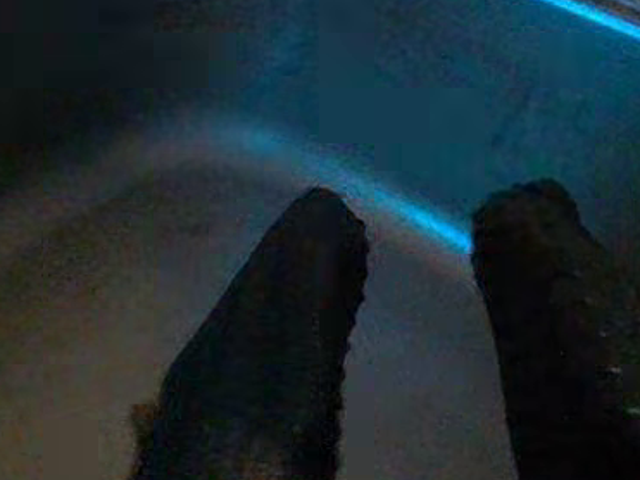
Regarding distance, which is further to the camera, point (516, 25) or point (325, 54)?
point (325, 54)

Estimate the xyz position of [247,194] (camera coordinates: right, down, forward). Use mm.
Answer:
(-44, -28, 421)

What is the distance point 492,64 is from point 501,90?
1.4 centimetres

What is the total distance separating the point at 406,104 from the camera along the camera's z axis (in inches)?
15.00

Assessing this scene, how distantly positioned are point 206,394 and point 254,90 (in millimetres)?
368

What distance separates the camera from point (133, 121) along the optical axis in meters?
0.409

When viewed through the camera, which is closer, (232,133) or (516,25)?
(516,25)

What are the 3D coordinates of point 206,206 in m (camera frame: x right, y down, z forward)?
(-0.067, -0.021, 0.413)

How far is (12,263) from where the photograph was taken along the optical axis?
0.366 meters

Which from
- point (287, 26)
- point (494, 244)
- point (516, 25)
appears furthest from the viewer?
point (287, 26)

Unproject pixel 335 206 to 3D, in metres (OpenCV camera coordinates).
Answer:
(0.002, -0.005, 0.093)

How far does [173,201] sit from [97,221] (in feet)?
0.142

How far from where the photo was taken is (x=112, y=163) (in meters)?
0.408

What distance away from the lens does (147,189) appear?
1.360ft

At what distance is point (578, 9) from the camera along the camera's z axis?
0.312m

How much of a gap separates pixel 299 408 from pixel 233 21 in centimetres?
36.0

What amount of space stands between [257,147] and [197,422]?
0.375 meters

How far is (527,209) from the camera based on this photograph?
86 mm

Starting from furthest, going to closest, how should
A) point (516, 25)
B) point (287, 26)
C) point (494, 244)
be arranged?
point (287, 26) → point (516, 25) → point (494, 244)

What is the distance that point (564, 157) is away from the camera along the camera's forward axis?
345 mm

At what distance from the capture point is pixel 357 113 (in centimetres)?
40.0

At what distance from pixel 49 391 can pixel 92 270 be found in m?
0.068

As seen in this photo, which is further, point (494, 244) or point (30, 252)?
point (30, 252)
